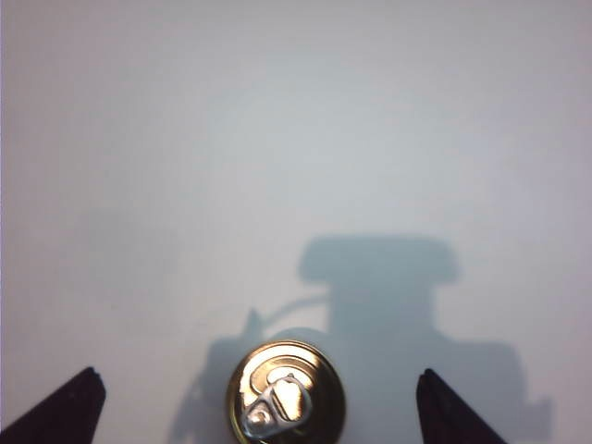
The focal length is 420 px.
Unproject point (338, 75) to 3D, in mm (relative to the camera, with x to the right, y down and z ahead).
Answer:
(24, -94, 272)

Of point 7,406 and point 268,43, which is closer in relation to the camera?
point 7,406

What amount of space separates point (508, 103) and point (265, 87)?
0.497 ft

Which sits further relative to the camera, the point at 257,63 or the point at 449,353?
the point at 257,63

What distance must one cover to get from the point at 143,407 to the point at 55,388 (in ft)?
0.170

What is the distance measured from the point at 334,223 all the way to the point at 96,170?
0.499 ft

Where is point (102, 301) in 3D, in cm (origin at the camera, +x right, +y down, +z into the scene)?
(-11.4, 4.6, 24.3)

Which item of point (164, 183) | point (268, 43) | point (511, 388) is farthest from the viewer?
point (268, 43)

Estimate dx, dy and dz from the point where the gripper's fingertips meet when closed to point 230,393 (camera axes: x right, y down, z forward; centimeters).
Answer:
(-2.3, 4.1, 9.5)

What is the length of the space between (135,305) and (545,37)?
30.3 centimetres

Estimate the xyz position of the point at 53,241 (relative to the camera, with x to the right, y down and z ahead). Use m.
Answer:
(-0.149, 0.013, 0.254)

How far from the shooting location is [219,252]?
24.6 centimetres

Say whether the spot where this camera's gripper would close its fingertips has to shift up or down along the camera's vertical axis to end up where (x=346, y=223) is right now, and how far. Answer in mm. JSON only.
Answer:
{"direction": "up", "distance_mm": 36}

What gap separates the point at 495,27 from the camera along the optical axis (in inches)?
10.84

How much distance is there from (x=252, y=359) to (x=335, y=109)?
158 mm

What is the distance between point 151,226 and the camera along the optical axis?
9.95 inches

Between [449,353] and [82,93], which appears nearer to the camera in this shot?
[449,353]

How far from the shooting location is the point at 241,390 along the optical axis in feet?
0.625

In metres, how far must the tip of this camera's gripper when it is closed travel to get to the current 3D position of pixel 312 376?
0.100

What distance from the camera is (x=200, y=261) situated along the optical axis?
24.6cm

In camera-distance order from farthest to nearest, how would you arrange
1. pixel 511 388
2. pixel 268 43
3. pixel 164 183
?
pixel 268 43, pixel 164 183, pixel 511 388

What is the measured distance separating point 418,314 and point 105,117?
0.748 ft

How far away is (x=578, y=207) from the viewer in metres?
0.241

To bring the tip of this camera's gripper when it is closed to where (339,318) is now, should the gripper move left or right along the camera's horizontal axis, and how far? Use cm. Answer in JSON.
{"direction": "right", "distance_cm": 3.0}

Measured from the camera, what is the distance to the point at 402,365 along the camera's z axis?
22.4 centimetres

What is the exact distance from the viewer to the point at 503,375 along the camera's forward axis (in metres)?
0.220

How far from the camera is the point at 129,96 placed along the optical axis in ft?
0.908
